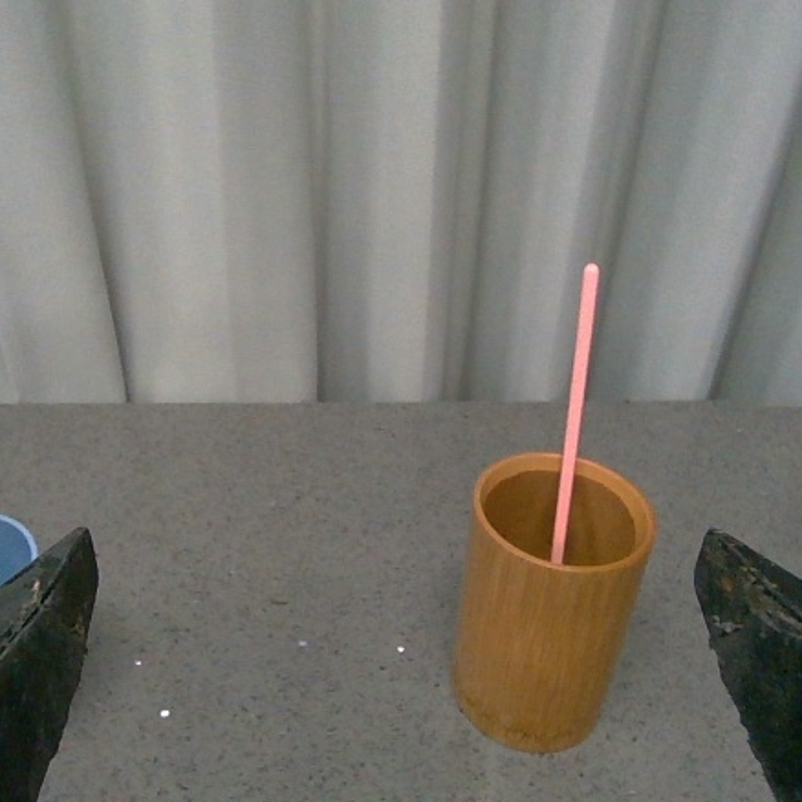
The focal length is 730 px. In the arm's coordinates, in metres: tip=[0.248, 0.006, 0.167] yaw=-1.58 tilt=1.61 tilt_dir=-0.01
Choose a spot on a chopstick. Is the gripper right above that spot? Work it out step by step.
Chopstick: pixel (575, 411)
Where the gripper would land: below the image
Gap right in the image ≈ 0.111 m
Gap up in the image ≈ 0.231 m
Image right, in the arm's axes = (cos(yaw), sin(yaw)) = (cos(-1.58), sin(-1.58)) = (-0.009, -1.000)
Image up, in the arm's axes = (-sin(yaw), cos(yaw)) = (1.000, -0.009)
Move = gap right · image right + gap up · image up = 0.111 · (-0.009, -1.000) + 0.231 · (1.000, -0.009) = (0.230, -0.113) m
New position = tip + move = (0.248, 0.006) + (0.230, -0.113) = (0.478, -0.107) m
Length of the move = √(0.230² + (-0.113)²) = 0.256 m
Lined up (within 0.02 m)? 0.256 ≥ 0.02, so no
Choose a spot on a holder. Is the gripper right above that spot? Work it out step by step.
Holder: pixel (553, 628)
Where the gripper would land: below the image
Gap right in the image ≈ 0.088 m
Gap up in the image ≈ 0.155 m
Image right, in the arm's axes = (cos(yaw), sin(yaw)) = (cos(-1.58), sin(-1.58)) = (-0.009, -1.000)
Image up, in the arm's axes = (-sin(yaw), cos(yaw)) = (1.000, -0.009)
Move = gap right · image right + gap up · image up = 0.088 · (-0.009, -1.000) + 0.155 · (1.000, -0.009) = (0.154, -0.089) m
New position = tip + move = (0.248, 0.006) + (0.154, -0.089) = (0.402, -0.083) m
Length of the move = √(0.154² + (-0.089)²) = 0.178 m
Lined up (within 0.02 m)? 0.178 ≥ 0.02, so no
